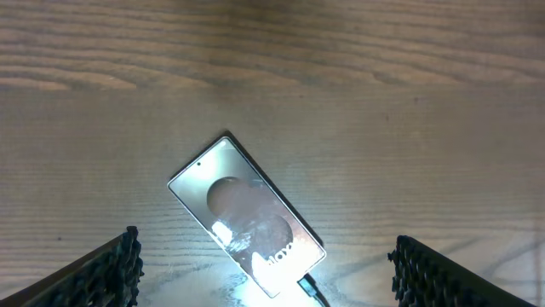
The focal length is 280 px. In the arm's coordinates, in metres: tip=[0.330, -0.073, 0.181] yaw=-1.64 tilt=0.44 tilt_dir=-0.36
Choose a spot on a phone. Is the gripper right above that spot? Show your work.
Phone: pixel (226, 193)
Going straight down, the gripper lands at: (249, 180)
Error right in the image ≈ -0.023 m
Error up in the image ≈ -0.012 m
Image right, in the arm's axes = (cos(yaw), sin(yaw)) = (cos(-1.64), sin(-1.64)) = (-0.069, -0.998)
Image up, in the arm's axes = (-sin(yaw), cos(yaw)) = (0.998, -0.069)
Move = error right × image right + error up × image up = -0.023 × (-0.069, -0.998) + (-0.012) × (0.998, -0.069) = (-0.010, 0.024) m
Target = tip + move = (0.330, -0.073) + (-0.010, 0.024) = (0.320, -0.049) m
Distance to move = √((-0.010)² + 0.024²) = 0.026 m
Lined up (within 0.02 m)? 0.026 ≥ 0.02, so no
